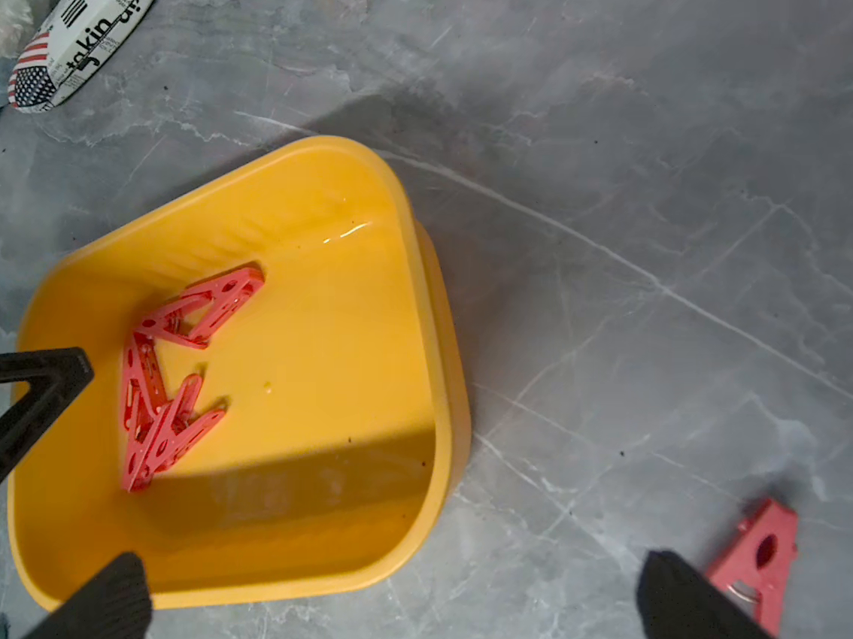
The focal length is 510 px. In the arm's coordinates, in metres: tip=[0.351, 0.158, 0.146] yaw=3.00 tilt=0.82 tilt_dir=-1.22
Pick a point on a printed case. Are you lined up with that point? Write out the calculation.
Printed case: at (86, 28)
Where the gripper would land, going straight down: (529, 495)
Offset right in the image ≈ -0.290 m
Offset up in the image ≈ 0.289 m
Image right, in the arm's axes = (cos(yaw), sin(yaw)) = (cos(3.00), sin(3.00)) = (-0.990, 0.141)
Image up, in the arm's axes = (-sin(yaw), cos(yaw)) = (-0.141, -0.990)
Move = offset right × image right + offset up × image up = -0.290 × (-0.990, 0.141) + 0.289 × (-0.141, -0.990) = (0.246, -0.327) m
Target = tip + move = (0.351, 0.158) + (0.246, -0.327) = (0.597, -0.169) m
Length of the move = √(0.246² + (-0.327)²) = 0.409 m
Lined up (within 0.02 m)? 0.409 ≥ 0.02, so no
